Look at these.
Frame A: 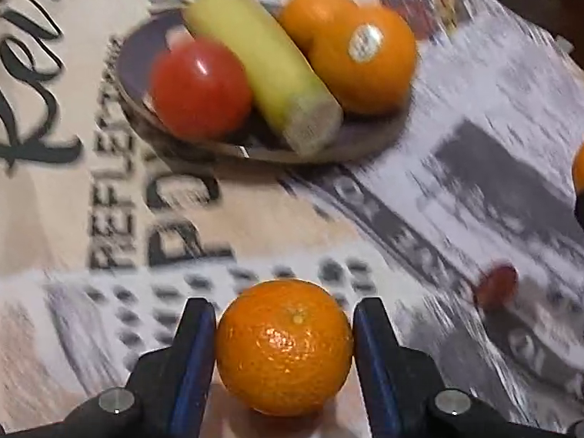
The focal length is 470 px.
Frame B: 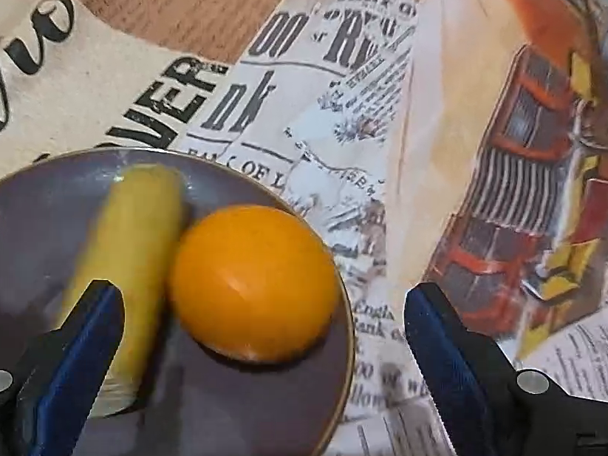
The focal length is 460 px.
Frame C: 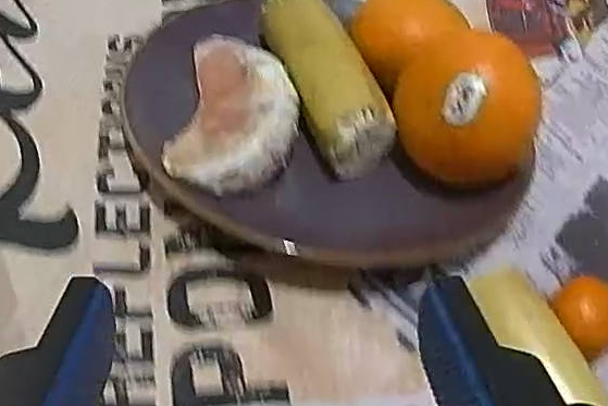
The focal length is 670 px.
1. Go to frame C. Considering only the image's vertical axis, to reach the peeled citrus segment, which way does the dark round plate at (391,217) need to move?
up
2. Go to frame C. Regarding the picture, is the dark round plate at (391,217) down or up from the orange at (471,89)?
down
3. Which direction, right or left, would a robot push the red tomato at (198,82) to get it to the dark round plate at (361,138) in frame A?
right
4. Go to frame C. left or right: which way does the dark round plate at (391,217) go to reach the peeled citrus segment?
left
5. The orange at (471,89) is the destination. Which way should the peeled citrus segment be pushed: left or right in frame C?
right
